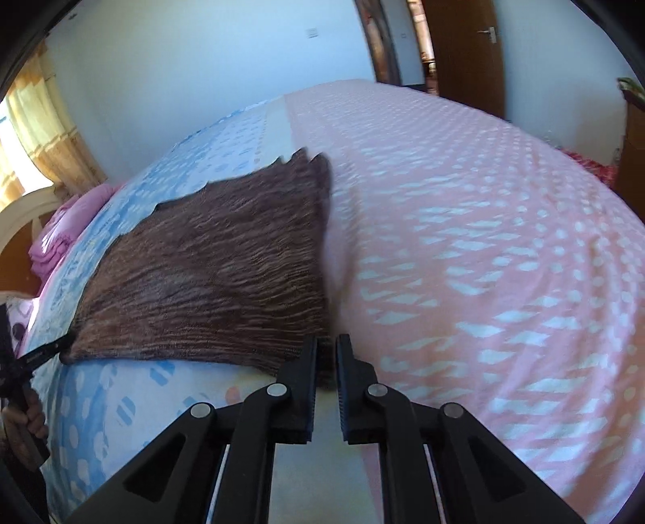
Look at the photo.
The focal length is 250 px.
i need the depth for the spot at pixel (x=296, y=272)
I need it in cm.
It's 16.7 cm away.
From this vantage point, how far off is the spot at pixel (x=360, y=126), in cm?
I'd estimate 35.5 cm.
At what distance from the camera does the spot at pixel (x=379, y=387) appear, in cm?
Maybe 7.4 cm.
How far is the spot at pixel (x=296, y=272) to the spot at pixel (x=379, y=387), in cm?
Close to 10.8 cm.
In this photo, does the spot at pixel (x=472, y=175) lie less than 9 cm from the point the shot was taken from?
No.
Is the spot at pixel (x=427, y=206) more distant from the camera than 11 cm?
Yes.
